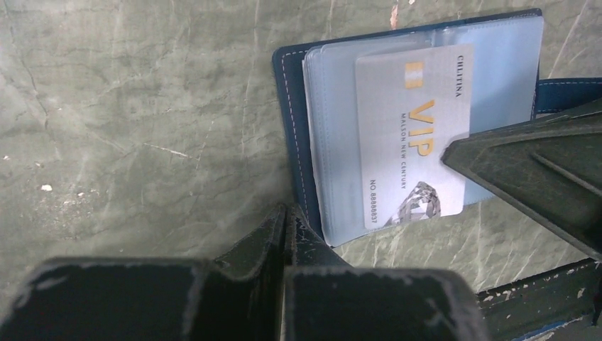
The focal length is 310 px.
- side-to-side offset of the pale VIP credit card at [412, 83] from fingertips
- right 58 millimetres
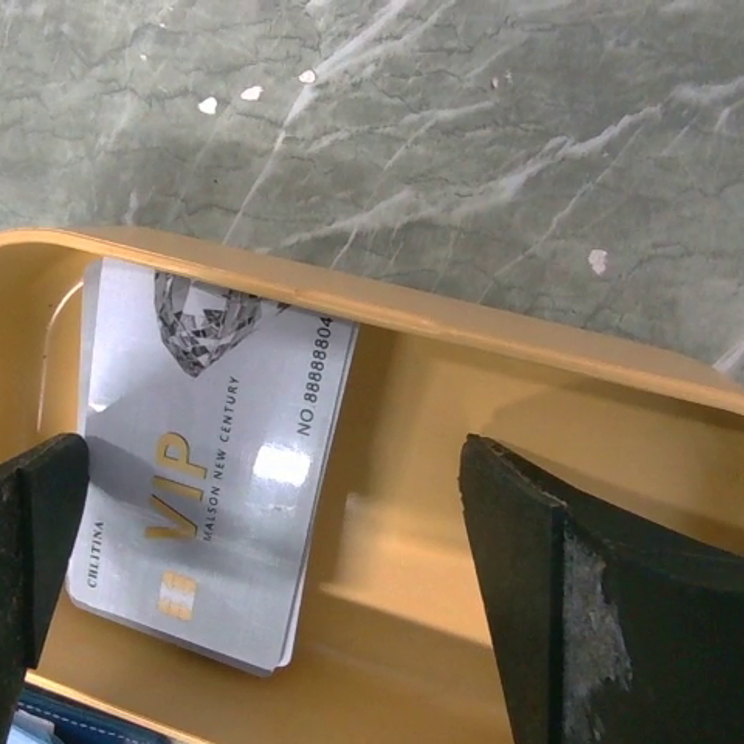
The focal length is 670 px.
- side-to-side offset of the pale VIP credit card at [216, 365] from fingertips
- left 11 millimetres
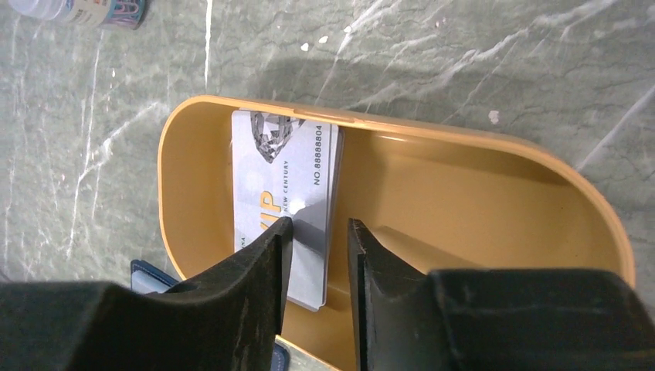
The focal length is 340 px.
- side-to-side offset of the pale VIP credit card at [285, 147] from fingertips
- left 14 millimetres
